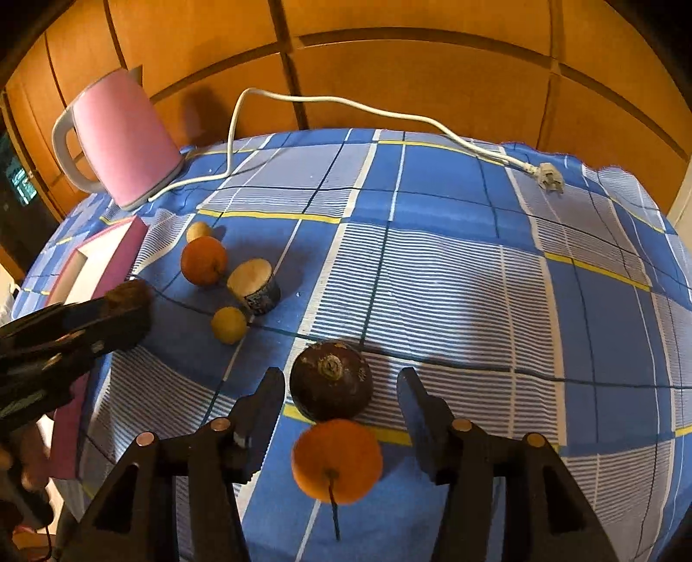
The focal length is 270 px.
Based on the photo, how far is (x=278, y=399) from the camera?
0.333 feet

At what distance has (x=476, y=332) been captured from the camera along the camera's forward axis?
148 millimetres

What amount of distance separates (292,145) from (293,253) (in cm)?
21.9

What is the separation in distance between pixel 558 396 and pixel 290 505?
16.6cm

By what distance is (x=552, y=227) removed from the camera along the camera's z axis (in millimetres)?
187

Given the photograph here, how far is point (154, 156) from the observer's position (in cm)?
28.5

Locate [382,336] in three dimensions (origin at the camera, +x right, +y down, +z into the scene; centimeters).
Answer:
(2.5, 2.1, 15.7)

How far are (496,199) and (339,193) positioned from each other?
15.6 cm

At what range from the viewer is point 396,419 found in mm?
128

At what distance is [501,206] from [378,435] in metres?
0.224

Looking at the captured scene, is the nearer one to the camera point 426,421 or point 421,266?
point 426,421

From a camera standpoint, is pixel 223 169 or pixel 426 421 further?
pixel 223 169

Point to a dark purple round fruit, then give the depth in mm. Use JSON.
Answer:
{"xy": [331, 385], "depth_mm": 123}

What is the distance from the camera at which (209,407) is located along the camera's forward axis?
14.0cm

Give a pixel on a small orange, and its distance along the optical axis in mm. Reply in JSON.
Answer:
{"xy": [335, 461], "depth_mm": 91}

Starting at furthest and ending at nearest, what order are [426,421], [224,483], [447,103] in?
1. [447,103]
2. [426,421]
3. [224,483]

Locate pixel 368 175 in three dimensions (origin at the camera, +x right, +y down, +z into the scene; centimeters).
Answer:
(2.9, -13.1, 25.2)

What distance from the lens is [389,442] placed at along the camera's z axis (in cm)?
12.1

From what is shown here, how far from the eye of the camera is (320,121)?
35.3 cm
